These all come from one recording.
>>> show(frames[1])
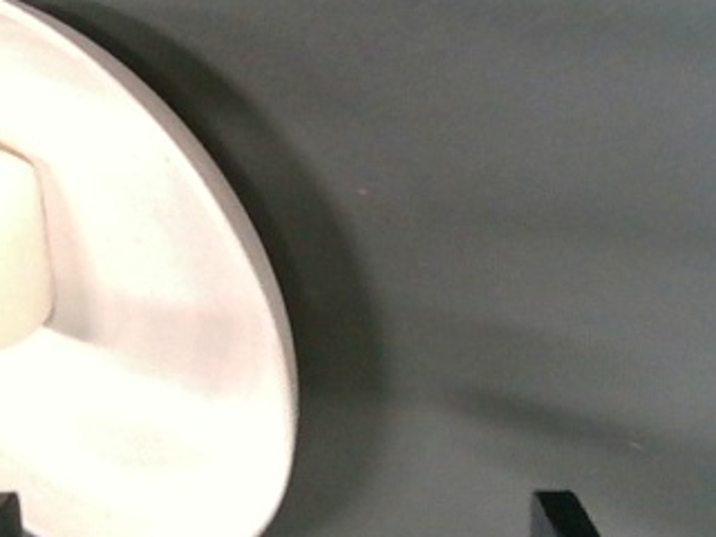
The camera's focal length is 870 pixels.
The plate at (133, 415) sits 28.0 cm from the camera.
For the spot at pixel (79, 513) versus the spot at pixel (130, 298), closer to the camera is the spot at pixel (130, 298).
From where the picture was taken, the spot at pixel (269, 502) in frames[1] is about 24.2 cm away.
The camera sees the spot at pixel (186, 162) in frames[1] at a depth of 19.5 cm.
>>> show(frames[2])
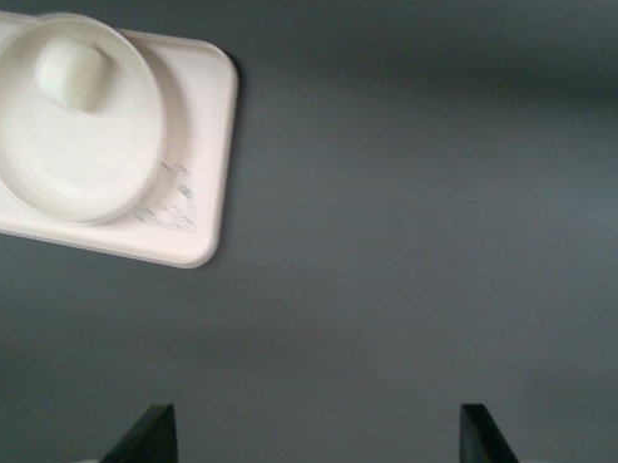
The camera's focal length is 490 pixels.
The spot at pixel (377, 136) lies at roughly 47.2 cm from the camera.
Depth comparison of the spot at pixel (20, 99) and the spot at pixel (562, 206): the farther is the spot at pixel (20, 99).
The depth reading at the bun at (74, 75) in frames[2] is 49.3 cm.
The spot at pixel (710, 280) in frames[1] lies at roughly 18.5 cm from the camera.
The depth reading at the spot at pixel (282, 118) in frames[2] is 48.7 cm.
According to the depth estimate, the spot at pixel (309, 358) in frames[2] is 50.4 cm from the camera.
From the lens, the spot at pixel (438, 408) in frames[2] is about 48.6 cm away.
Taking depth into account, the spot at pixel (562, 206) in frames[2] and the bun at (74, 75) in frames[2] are 48.9 cm apart.
